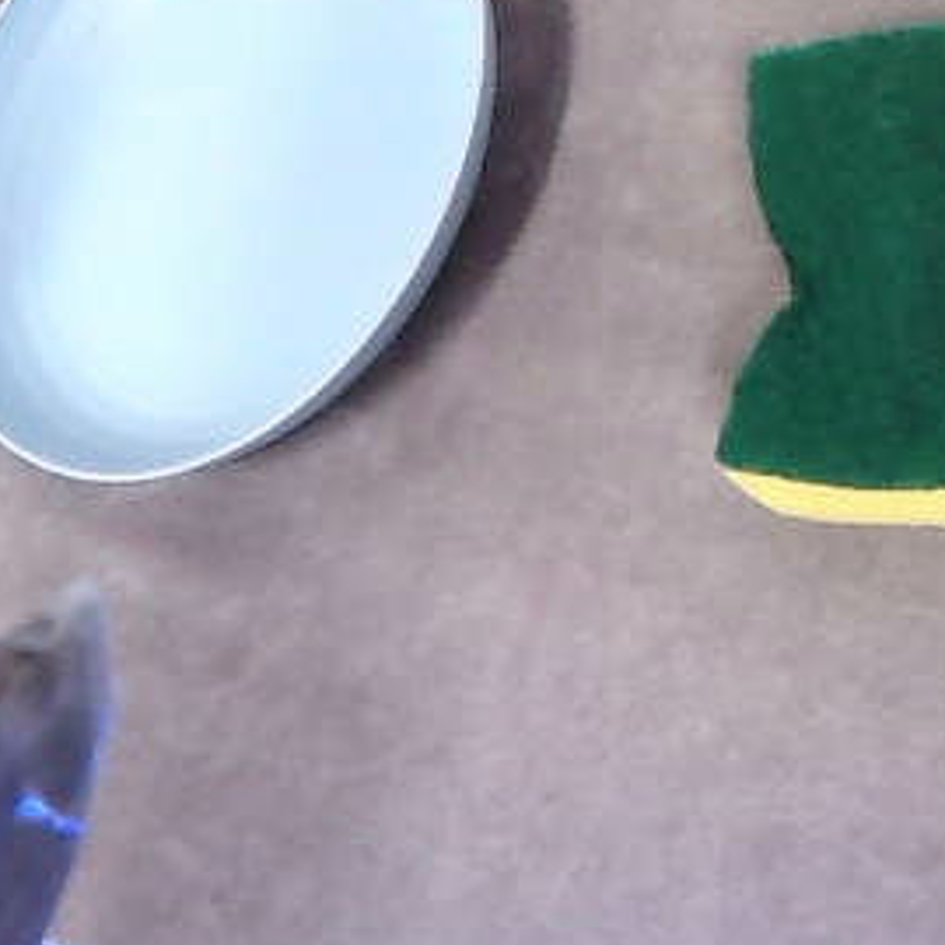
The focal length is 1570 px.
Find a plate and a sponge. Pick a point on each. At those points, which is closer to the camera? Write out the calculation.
Plate: at (215, 138), depth ≈ 46.7 cm
Sponge: at (904, 274), depth ≈ 32.0 cm
Comparison: 32.0 < 46.7
Answer: sponge
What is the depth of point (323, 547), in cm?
41.2
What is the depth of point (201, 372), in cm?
44.4
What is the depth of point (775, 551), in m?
0.352
